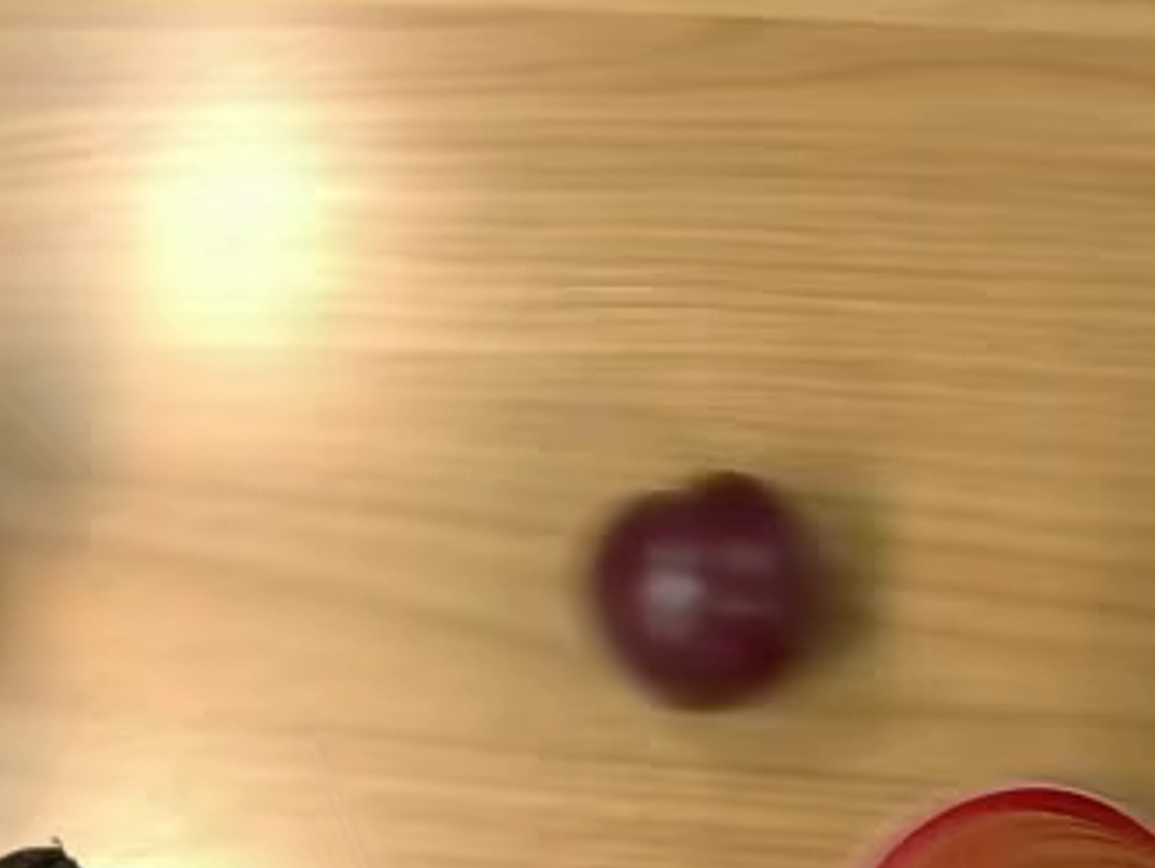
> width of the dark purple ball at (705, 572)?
around 4.5 centimetres
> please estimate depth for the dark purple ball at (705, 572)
around 27.4 centimetres
